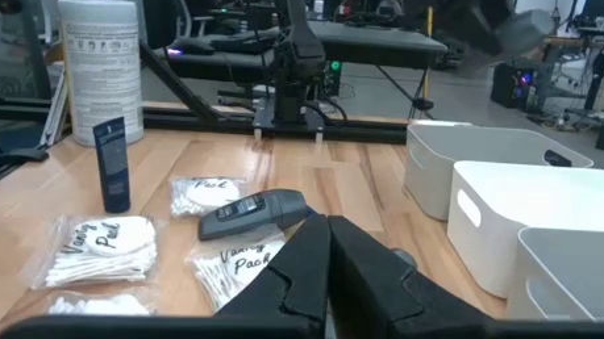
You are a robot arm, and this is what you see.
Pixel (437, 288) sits three inches from the camera.
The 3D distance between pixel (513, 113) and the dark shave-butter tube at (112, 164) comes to one hundred eighty-seven inches.
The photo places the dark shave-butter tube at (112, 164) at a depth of seventeen inches.
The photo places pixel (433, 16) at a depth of nineteen inches.
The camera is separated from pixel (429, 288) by three inches.
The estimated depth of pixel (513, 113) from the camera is one hundred seventy-six inches.
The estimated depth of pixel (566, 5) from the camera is one hundred fifty-nine inches.
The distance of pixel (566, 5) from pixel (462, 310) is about one hundred ninety-six inches.
